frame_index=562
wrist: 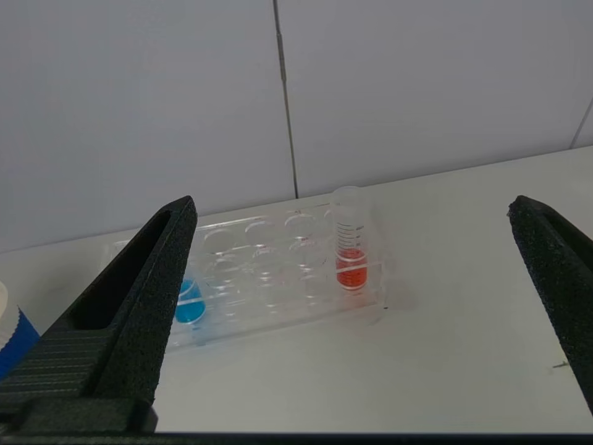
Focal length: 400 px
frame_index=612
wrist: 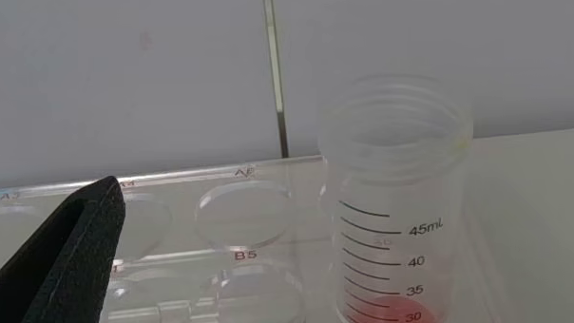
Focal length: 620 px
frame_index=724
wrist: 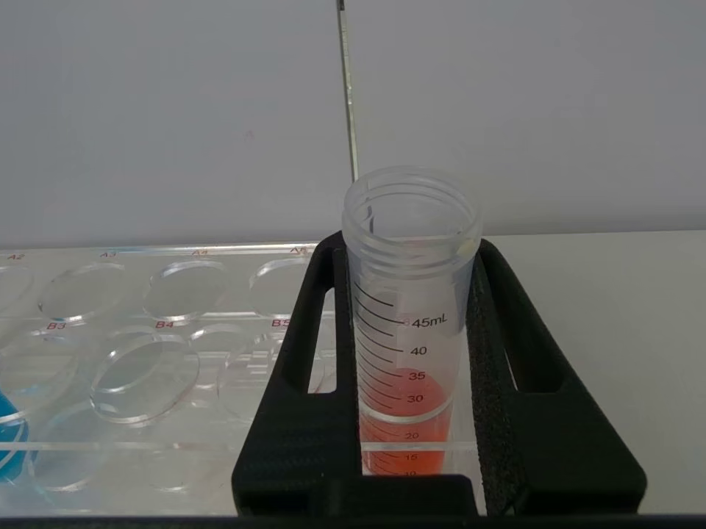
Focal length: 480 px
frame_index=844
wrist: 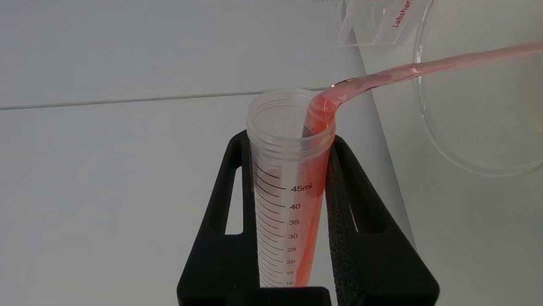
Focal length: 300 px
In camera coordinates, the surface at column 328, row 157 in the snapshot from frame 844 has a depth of 12cm.
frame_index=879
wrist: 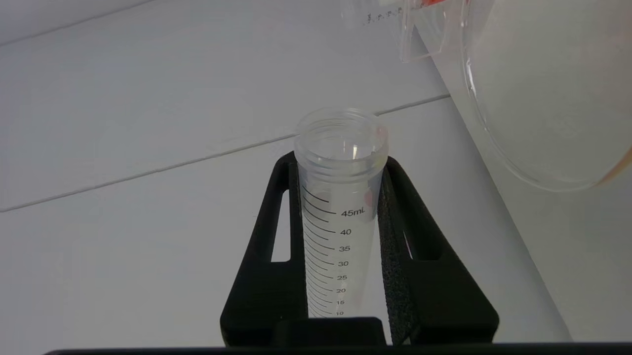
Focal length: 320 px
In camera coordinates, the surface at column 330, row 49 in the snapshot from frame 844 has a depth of 47cm.
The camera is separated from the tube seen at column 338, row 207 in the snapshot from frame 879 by 11cm.
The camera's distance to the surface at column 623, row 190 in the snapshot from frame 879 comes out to 21cm.
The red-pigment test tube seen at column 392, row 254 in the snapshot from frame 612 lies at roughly 13cm from the camera.
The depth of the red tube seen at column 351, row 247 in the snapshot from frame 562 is 32cm.
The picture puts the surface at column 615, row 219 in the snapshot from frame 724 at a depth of 30cm.
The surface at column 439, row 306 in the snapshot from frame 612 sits 14cm from the camera.
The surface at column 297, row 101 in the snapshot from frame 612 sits 32cm from the camera.
